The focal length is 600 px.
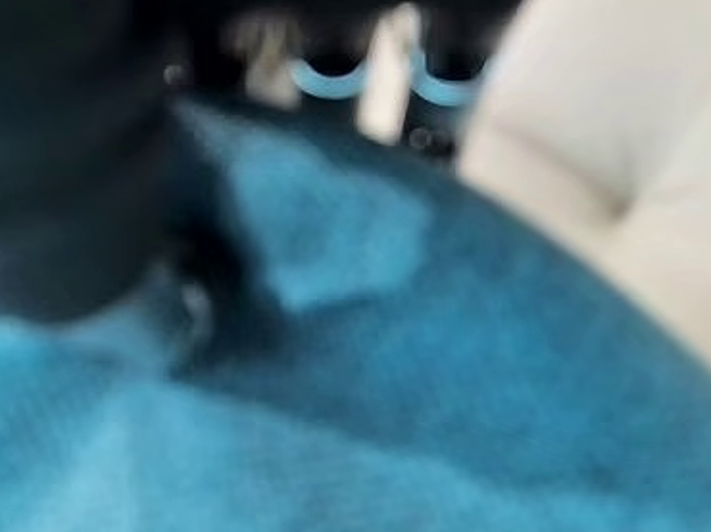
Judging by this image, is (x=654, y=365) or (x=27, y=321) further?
(x=654, y=365)

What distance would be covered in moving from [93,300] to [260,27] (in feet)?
0.152

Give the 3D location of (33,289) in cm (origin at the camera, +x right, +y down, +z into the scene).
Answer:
(-3.3, 0.2, 6.0)

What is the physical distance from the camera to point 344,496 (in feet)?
0.245

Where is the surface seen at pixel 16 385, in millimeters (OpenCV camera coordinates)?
(-46, 16, 78)

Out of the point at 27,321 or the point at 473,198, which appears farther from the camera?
the point at 473,198

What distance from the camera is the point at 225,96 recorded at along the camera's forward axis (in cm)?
9.2

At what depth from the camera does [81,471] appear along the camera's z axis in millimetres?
75

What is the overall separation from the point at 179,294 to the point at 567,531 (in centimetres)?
5.7

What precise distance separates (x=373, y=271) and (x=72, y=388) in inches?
1.76

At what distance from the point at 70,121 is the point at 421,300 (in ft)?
0.163

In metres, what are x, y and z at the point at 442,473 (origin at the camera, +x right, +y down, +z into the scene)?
(0.011, 0.027, 0.078)

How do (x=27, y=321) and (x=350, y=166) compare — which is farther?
(x=350, y=166)

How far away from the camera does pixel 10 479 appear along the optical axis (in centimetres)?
7.4

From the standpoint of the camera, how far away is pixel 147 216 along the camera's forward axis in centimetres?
6.2

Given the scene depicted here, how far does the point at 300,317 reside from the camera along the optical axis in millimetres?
84

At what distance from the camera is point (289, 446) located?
0.077m

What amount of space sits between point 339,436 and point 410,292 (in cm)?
2.1

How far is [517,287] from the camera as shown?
83 millimetres

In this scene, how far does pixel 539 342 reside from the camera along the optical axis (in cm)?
8.2
